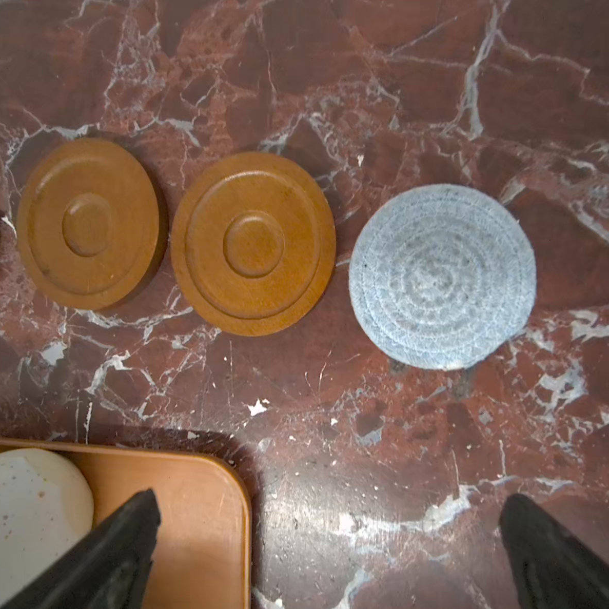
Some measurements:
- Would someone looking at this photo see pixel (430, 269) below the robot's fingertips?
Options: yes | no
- no
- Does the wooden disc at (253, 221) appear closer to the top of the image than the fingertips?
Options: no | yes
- yes
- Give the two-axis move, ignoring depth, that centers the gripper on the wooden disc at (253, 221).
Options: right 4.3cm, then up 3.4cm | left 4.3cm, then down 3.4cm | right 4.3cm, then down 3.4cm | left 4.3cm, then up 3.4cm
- left 4.3cm, then up 3.4cm
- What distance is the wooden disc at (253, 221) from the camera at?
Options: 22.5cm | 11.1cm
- 22.5cm
